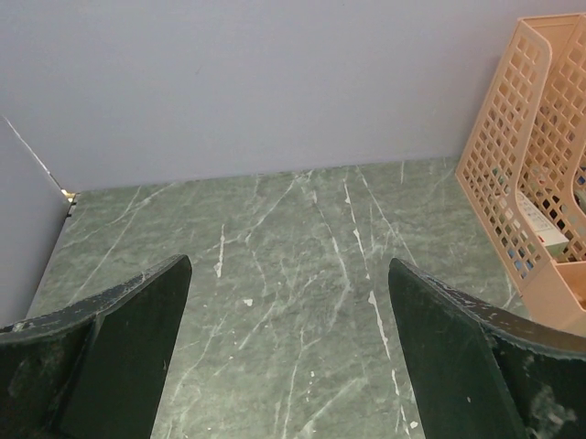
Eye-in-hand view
Which is further off, the spot at pixel (481,391) or the spot at pixel (363,29)? the spot at pixel (363,29)
Depth to the spot at pixel (470,341), please. [cm] 8.1 cm
Estimate the distance that separates the spot at pixel (276,342) and the spot at pixel (264,219). [cm] 21.6 cm
Guess how far the spot at pixel (276,342) is from the lens. [cm] 47.9 cm
I'd like the distance from the camera to the spot at pixel (264,219). [cm] 61.6 cm
Need to know the nearer one: the spot at pixel (94,239) or the spot at pixel (351,23). the spot at pixel (351,23)
Quick check: how far is the spot at pixel (470,341) from the spot at pixel (351,23) in cm? 51.8 cm
